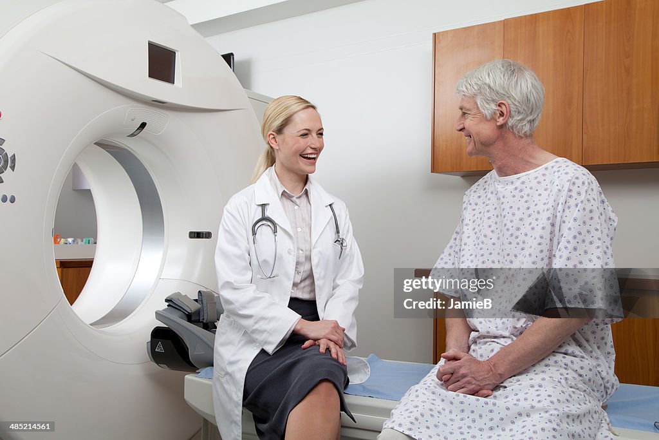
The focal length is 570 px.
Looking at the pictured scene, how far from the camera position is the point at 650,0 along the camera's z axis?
7.61 feet

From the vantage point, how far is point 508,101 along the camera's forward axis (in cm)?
153

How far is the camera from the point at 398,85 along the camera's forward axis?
3260mm

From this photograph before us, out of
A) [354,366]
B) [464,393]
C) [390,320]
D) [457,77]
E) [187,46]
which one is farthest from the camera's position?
[390,320]

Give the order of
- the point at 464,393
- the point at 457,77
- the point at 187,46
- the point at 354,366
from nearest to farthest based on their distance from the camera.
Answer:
the point at 464,393
the point at 354,366
the point at 187,46
the point at 457,77

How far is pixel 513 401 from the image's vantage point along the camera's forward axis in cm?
131

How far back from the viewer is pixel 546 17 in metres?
2.52

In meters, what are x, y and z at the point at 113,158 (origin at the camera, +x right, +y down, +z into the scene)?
(-0.91, -0.26, 2.43)

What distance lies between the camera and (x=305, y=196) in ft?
6.40

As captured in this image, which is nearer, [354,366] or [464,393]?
[464,393]

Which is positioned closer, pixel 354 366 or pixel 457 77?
pixel 354 366

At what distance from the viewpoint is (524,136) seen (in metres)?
1.56

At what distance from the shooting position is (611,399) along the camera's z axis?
1.62 m

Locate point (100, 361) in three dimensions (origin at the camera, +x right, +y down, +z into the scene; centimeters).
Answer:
(-77, 47, 192)

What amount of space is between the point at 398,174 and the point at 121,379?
189 cm

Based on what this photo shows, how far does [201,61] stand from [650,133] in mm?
1840

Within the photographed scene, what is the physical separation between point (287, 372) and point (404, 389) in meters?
0.36

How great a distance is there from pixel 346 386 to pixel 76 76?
127 cm

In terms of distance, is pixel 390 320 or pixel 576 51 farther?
pixel 390 320

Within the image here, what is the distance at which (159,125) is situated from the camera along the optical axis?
7.09 ft

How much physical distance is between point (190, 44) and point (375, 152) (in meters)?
1.39

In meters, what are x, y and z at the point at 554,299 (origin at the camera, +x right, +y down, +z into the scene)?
(0.54, 0.19, 1.39)

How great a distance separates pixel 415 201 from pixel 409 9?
108cm
